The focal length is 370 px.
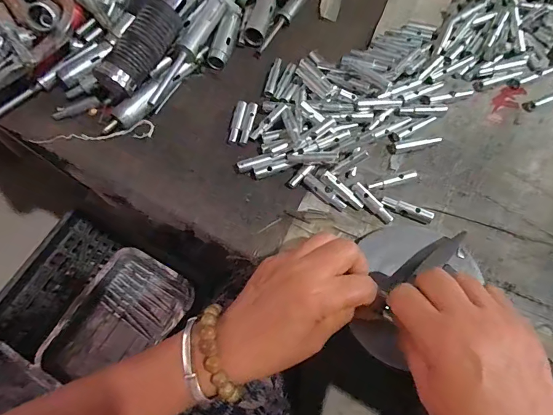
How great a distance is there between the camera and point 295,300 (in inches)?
10.46

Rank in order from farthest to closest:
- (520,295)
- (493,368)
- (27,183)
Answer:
1. (27,183)
2. (520,295)
3. (493,368)

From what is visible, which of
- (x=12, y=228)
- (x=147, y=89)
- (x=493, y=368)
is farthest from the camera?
(x=12, y=228)

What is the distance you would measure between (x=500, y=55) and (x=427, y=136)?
13.9 cm

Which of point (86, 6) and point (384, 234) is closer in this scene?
point (384, 234)

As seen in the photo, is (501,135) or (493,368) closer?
(493,368)

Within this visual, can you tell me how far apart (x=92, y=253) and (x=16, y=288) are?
0.458 feet

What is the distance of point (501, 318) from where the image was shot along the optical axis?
0.23 m

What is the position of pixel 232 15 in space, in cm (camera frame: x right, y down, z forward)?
(-5.1, -23.1, 45.4)

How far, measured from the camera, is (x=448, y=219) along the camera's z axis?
348 millimetres

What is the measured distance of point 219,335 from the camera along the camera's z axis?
277mm

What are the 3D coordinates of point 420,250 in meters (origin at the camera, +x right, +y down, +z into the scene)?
(0.132, 0.040, 0.327)

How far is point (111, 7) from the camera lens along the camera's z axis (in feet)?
1.48

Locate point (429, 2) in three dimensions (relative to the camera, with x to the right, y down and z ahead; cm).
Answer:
(19.4, -25.9, 46.1)

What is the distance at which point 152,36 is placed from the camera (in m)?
0.40

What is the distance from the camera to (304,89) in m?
0.41

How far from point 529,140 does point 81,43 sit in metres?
0.52

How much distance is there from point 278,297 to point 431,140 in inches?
9.47

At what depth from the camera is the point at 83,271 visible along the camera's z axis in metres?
0.74

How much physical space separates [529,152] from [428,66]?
5.62 inches

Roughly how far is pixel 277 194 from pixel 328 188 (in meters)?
0.05

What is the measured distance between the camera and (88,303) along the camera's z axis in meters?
0.68

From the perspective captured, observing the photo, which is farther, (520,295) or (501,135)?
(501,135)
